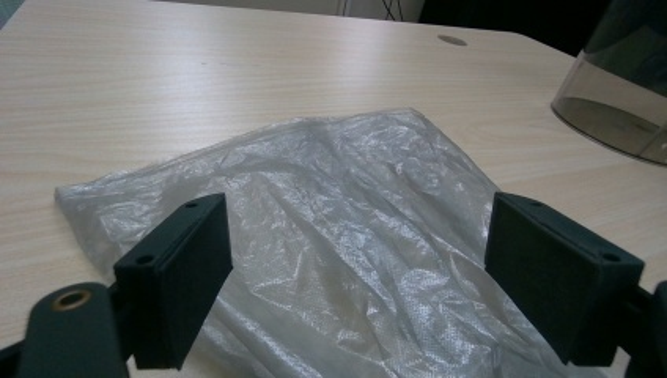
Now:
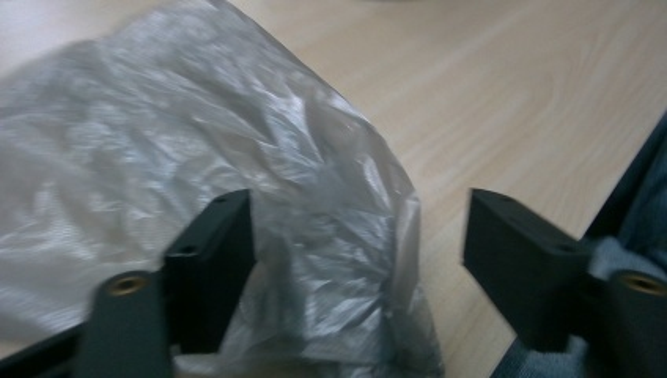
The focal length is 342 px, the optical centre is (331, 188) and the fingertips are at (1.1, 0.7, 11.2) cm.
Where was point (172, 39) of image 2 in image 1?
[387, 142]
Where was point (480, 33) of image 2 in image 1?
out of view
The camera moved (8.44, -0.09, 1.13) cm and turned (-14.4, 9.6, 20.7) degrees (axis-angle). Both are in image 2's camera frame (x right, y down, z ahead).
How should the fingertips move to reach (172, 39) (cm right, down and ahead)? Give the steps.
In image 1: (387, 142)
Lens distortion: small
With the camera's turn undone = (387, 142) rotated by (14.4, -9.6, -20.7) degrees = (295, 44)
Disparity in x = 295 − 172 = 123 px
Pixels from centre = 295 − 331 = -36 px
Depth = (focal length × move right − pixels from centre × move ahead) / disparity = (342 × 8.44 − (-36) × 1.13) / 123 = (2886.48 − (-40.68)) / 123 = 2927.16 / 123 = 23.8 cm
Right of the camera ≈ -11.2 cm
Down from the camera ≈ -10.5 cm
Offset = (right, down, depth) − fingertips = (-11.2, -10.5, 23.8) − (1.1, 0.7, 11.2) = (-12.3, -11.2, 12.6) cm
Between the fingers? no
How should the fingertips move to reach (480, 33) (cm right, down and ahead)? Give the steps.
In image 1: out of view, so can't triangulate
Depth ≈ 25.6 cm
Right of the camera ≈ 11.3 cm
Down from the camera ≈ -11.7 cm
Offset = (right, down, depth) − fingertips = (11.3, -11.7, 25.6) − (1.1, 0.7, 11.2) = (10.2, -12.4, 14.4) cm
Between the fingers? no
